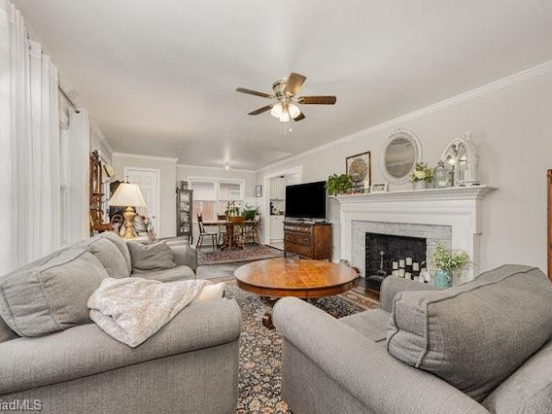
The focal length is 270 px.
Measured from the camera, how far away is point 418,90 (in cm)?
285

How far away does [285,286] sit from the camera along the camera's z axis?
2.13 m

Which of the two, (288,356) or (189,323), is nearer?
(189,323)

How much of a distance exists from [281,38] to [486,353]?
7.10 feet

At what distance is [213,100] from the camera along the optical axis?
10.3ft

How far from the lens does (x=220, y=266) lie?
506 centimetres

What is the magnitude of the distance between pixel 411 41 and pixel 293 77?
939mm

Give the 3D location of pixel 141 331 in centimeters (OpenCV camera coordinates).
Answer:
(-50, 46, 100)

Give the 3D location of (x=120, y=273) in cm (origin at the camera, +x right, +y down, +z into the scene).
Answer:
(-114, 49, 200)

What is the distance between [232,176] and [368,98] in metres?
5.88

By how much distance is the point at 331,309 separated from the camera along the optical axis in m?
2.78

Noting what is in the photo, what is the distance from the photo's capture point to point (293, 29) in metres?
1.90

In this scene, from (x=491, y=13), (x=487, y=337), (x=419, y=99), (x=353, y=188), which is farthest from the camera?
(x=353, y=188)

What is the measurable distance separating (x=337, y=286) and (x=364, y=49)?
6.32 ft

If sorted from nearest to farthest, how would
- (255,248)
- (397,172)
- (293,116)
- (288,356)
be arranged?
(288,356)
(293,116)
(397,172)
(255,248)

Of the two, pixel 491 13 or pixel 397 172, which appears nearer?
pixel 491 13

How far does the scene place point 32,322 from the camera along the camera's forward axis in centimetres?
99

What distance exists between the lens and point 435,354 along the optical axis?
0.69m

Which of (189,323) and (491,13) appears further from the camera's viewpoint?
(491,13)

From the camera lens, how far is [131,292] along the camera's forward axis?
1.15 meters

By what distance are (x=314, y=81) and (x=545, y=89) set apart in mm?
2083

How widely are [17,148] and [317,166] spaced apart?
4619mm

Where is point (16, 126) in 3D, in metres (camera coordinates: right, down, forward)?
(-1.53, -0.47, 1.62)
